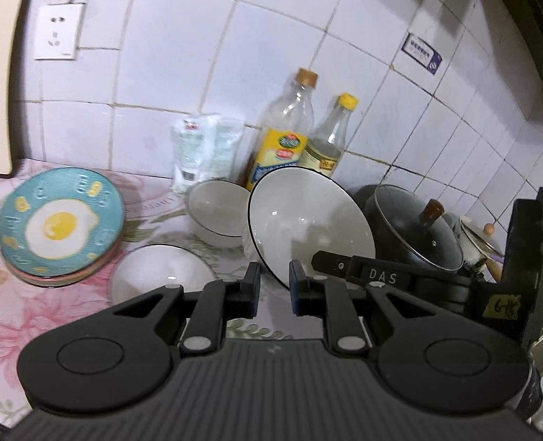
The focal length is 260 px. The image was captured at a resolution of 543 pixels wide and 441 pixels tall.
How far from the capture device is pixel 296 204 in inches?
8.79

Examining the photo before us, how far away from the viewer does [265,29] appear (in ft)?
1.06

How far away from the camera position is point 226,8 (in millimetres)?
284

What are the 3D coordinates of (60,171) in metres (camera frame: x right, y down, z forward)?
(-0.333, -0.073, 0.308)

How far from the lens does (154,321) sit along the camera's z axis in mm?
69

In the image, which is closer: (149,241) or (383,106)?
(149,241)

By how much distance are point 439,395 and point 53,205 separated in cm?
44.3

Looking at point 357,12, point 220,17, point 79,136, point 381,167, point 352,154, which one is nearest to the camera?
point 220,17

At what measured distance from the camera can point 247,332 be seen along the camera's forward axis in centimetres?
31.2

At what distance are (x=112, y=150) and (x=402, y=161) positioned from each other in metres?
0.64

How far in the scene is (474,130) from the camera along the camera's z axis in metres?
0.57

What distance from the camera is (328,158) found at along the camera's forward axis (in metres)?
0.46

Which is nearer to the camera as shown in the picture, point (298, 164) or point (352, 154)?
point (298, 164)

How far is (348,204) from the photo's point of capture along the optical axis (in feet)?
0.74

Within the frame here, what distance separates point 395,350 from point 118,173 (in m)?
0.50

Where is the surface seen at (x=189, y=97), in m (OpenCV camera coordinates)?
(-0.133, -0.198, 0.378)

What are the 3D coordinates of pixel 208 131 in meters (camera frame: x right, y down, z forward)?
(-0.102, -0.143, 0.401)

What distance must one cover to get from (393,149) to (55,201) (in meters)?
0.68

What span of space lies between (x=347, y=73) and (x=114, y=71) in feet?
1.29

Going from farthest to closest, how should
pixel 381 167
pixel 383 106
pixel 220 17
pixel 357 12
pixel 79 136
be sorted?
pixel 381 167 > pixel 383 106 > pixel 79 136 > pixel 357 12 > pixel 220 17

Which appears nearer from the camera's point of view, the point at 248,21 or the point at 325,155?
the point at 248,21

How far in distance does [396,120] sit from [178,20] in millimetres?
466

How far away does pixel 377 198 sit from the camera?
0.49 m
